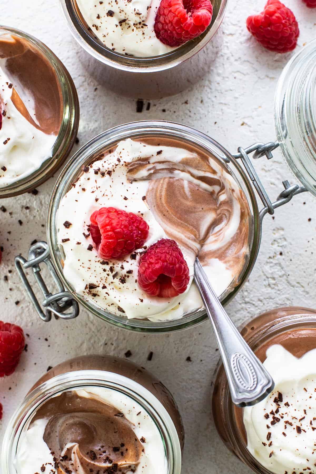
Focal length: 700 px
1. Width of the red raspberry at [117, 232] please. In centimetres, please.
2
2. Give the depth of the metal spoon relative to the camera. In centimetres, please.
26
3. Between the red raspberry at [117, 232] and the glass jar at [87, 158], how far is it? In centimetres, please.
5
